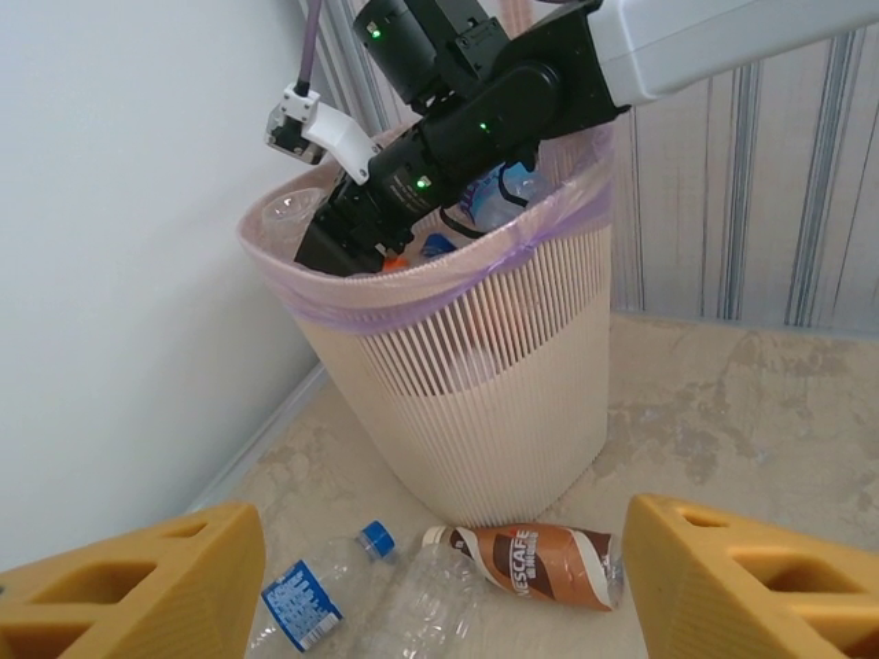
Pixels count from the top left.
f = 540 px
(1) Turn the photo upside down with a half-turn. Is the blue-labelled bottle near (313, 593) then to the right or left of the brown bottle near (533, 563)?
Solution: right
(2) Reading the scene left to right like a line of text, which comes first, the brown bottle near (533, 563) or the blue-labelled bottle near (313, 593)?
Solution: the blue-labelled bottle
